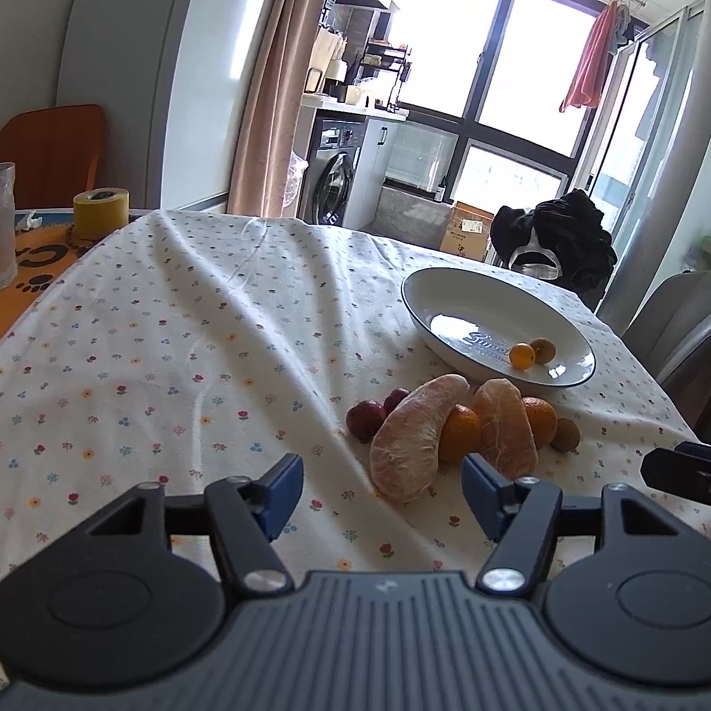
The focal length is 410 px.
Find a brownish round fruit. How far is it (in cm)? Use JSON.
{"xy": [366, 415], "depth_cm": 25.4}
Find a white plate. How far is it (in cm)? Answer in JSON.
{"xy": [470, 317], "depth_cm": 43.0}
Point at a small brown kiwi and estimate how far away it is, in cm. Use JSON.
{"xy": [567, 438], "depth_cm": 29.5}
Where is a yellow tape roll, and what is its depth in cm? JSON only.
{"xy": [102, 208], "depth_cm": 38.5}
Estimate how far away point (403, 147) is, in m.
2.658
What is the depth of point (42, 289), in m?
0.294
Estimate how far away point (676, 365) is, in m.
0.855
